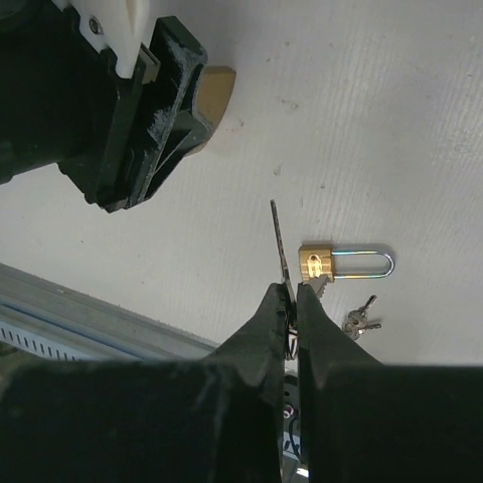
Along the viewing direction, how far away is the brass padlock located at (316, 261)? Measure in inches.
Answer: Approximately 12.1 inches
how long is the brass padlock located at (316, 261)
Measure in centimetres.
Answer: Approximately 7.3 centimetres
